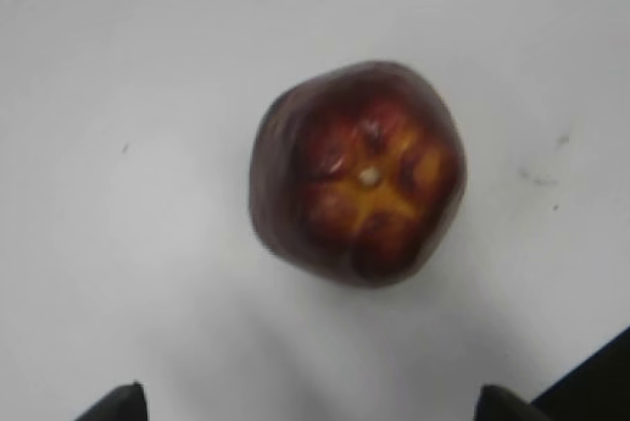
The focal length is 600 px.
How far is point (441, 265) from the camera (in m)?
0.236
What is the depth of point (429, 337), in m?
0.238
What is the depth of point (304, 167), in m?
0.162
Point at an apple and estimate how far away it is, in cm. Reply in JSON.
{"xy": [360, 165], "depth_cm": 15.9}
